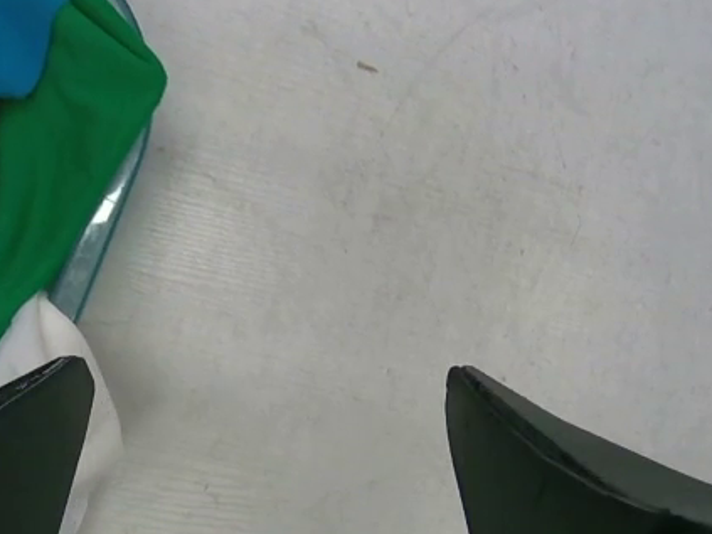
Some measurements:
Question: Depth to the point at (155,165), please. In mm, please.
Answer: ~345 millimetres

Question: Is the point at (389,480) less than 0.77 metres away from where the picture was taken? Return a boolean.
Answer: true

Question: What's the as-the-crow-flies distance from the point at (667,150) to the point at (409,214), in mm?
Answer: ~173 millimetres

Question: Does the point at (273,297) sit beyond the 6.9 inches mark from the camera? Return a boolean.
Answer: true

